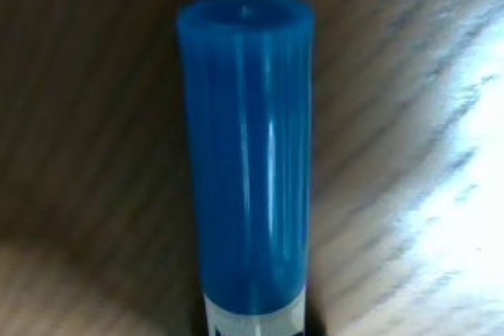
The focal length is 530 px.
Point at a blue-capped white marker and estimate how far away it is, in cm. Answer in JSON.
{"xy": [245, 33], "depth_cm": 5.3}
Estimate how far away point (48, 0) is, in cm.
6.4
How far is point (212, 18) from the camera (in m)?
0.056
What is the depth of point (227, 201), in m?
0.064
